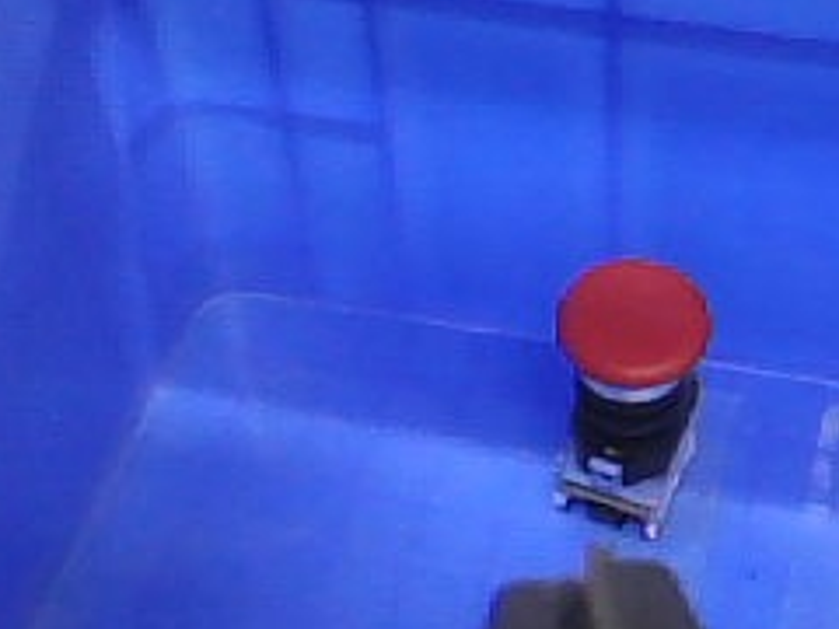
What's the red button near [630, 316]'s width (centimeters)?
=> 3.8 cm.
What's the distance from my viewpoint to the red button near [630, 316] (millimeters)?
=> 427 mm.
